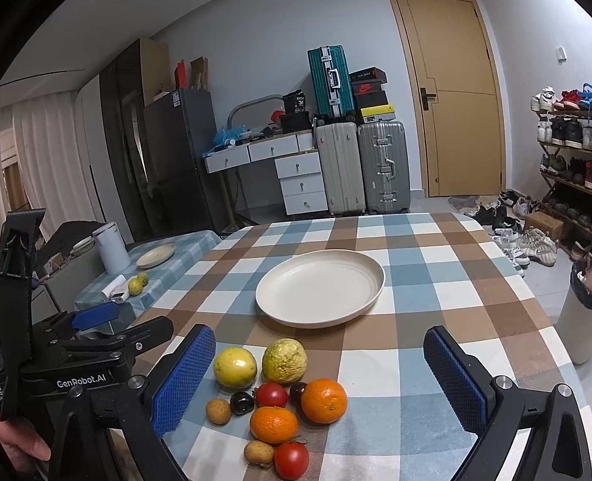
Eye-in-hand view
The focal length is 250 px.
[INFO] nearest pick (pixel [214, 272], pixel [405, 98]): pixel [214, 272]
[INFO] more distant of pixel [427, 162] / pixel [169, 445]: pixel [427, 162]
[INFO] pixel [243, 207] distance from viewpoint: 3.06 meters
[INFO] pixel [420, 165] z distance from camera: 2.59 meters
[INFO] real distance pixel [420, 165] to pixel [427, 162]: 0.10 meters
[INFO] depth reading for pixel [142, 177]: 2.56 meters
